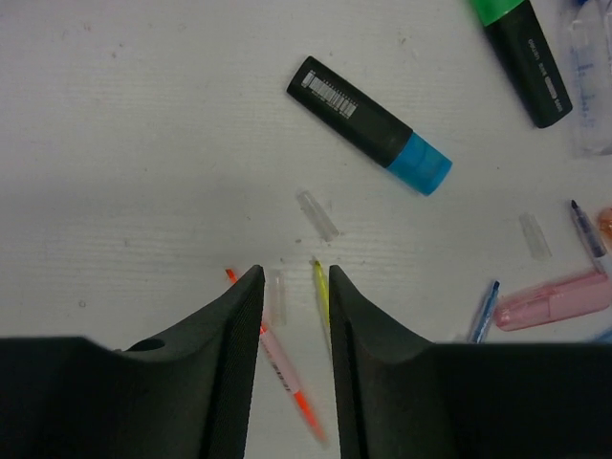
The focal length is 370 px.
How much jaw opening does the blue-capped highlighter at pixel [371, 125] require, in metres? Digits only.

0.026

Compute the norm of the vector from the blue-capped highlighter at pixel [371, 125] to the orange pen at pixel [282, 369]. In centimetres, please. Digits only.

16.4

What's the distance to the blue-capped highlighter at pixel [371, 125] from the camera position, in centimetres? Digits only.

21.0

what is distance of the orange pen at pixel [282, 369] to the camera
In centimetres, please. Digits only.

24.6

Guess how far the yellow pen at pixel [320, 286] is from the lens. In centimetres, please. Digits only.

23.8

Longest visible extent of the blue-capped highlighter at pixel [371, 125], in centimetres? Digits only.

10.4

